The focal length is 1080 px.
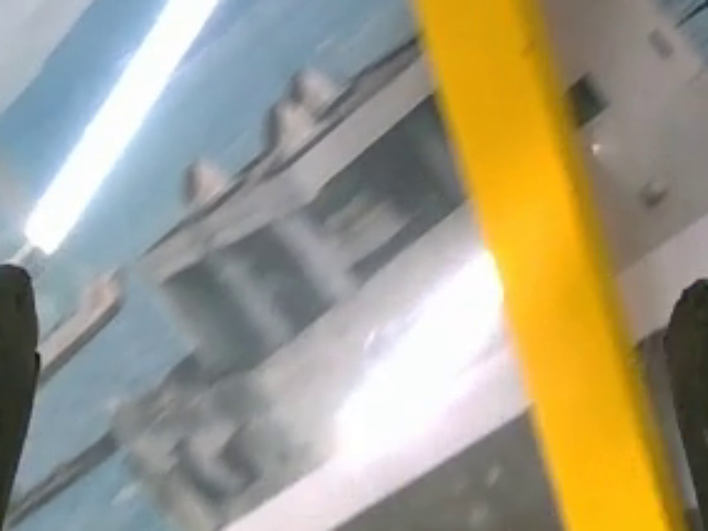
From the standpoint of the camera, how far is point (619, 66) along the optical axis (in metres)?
0.221

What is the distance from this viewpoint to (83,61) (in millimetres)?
261

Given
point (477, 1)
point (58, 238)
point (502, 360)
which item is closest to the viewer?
point (477, 1)

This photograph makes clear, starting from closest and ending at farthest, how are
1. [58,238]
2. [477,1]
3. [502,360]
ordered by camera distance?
[477,1]
[502,360]
[58,238]

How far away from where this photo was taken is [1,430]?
5.45 inches

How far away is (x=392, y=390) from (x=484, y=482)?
0.030 m

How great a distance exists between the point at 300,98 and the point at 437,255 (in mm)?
47

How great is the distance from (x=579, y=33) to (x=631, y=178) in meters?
0.032

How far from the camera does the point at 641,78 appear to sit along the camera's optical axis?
22.0 centimetres

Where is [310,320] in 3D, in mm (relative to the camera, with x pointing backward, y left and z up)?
(-259, 10, -13)

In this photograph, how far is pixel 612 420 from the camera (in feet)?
0.726

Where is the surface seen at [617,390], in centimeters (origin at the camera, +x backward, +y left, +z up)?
(-21.9, -5.3, -2.5)

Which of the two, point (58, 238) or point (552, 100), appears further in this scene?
point (58, 238)

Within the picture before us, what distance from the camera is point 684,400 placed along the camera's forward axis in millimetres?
144

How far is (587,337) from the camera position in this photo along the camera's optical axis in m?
0.219

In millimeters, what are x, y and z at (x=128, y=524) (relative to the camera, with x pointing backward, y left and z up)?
(-291, 59, -68)

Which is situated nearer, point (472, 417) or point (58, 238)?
point (472, 417)

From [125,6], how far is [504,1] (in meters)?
0.096

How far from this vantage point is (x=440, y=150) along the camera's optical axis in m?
0.238

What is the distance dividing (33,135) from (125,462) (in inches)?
3.45

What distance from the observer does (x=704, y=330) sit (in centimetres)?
13.4

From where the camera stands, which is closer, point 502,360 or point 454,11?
point 454,11
